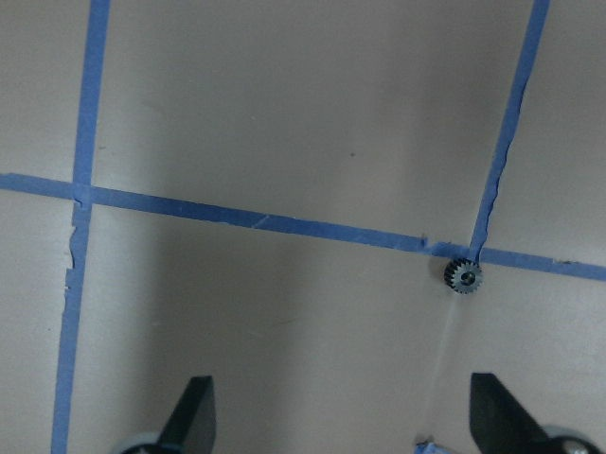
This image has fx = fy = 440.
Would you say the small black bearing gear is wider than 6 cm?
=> No
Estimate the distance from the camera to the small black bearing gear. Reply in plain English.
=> 27.9 cm, roughly.
